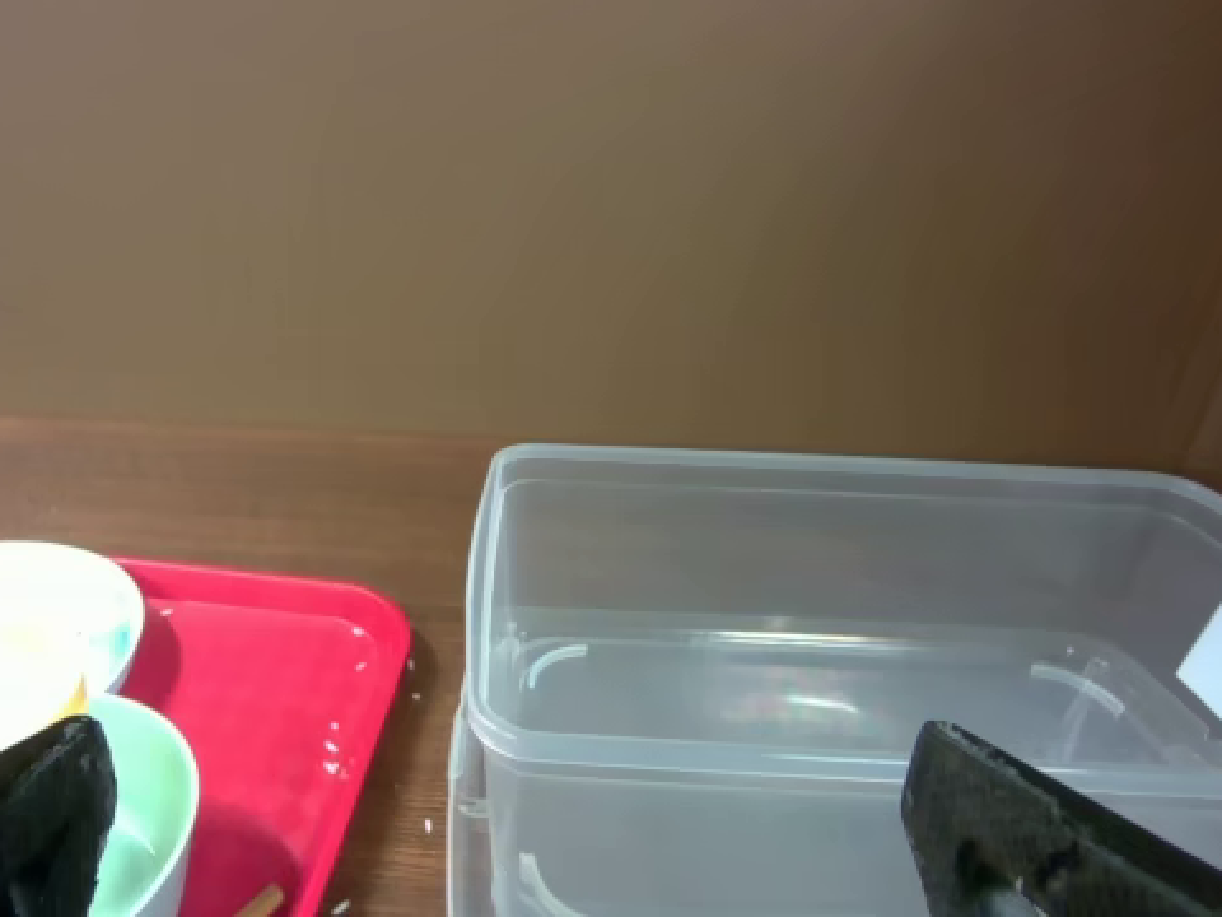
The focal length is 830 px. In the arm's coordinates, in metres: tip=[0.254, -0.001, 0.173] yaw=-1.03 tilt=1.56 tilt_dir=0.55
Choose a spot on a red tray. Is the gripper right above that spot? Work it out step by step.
Red tray: at (291, 666)
Spot straight below the gripper: below the picture
Error right in the picture ≈ -0.097 m
Error up in the picture ≈ 0.234 m
Picture right, in the arm's axes = (cos(yaw), sin(yaw)) = (cos(-1.03), sin(-1.03)) = (0.515, -0.857)
Picture up, in the arm's axes = (-sin(yaw), cos(yaw)) = (0.857, 0.515)
Move = error right · picture right + error up · picture up = -0.097 · (0.515, -0.857) + 0.234 · (0.857, 0.515) = (0.151, 0.204) m
Target = tip + move = (0.254, -0.001) + (0.151, 0.204) = (0.405, 0.203) m
Distance to move = √(0.151² + 0.204²) = 0.254 m
Lined up (within 0.02 m)? 0.254 ≥ 0.02, so no
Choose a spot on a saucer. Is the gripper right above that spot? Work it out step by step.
Saucer: at (148, 767)
Spot straight below the gripper: below the picture
Error right in the picture ≈ -0.119 m
Error up in the picture ≈ 0.136 m
Picture right, in the arm's axes = (cos(yaw), sin(yaw)) = (cos(-1.03), sin(-1.03)) = (0.515, -0.857)
Picture up, in the arm's axes = (-sin(yaw), cos(yaw)) = (0.857, 0.515)
Move = error right · picture right + error up · picture up = -0.119 · (0.515, -0.857) + 0.136 · (0.857, 0.515) = (0.055, 0.172) m
Target = tip + move = (0.254, -0.001) + (0.055, 0.172) = (0.309, 0.171) m
Distance to move = √(0.055² + 0.172²) = 0.181 m
Lined up (within 0.02 m)? 0.181 ≥ 0.02, so no
